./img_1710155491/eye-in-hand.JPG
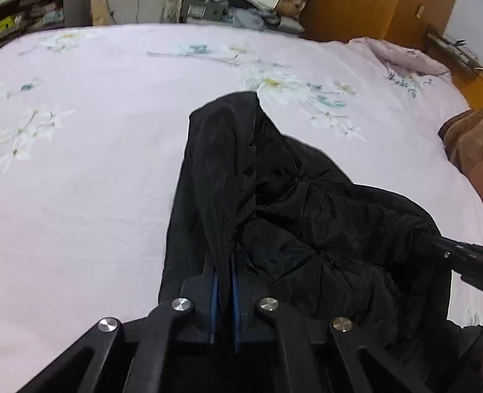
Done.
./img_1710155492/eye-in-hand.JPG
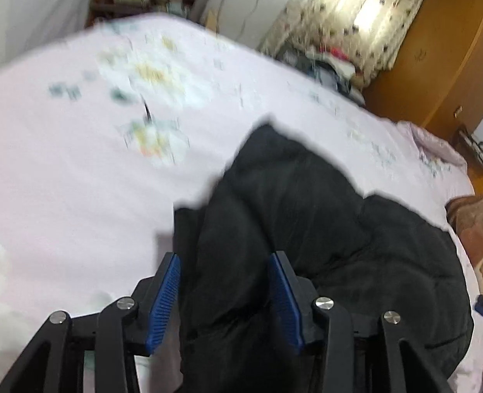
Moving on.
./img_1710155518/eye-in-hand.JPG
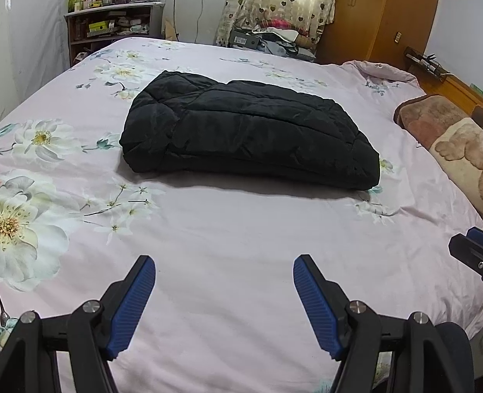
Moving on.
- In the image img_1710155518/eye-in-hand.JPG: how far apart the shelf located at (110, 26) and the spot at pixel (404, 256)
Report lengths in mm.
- 2031 millimetres
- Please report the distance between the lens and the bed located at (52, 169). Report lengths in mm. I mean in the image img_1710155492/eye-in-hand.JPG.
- 158 millimetres
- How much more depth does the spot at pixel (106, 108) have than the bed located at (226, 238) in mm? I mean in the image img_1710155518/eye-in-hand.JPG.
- 136 millimetres
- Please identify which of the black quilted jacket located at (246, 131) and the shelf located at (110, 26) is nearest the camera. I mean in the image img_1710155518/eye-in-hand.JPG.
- The black quilted jacket
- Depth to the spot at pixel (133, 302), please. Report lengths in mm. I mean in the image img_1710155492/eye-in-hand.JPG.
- 72 millimetres
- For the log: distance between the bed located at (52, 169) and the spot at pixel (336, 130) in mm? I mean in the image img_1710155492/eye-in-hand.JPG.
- 635 millimetres
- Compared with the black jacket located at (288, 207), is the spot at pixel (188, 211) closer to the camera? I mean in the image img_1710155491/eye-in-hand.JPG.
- Yes
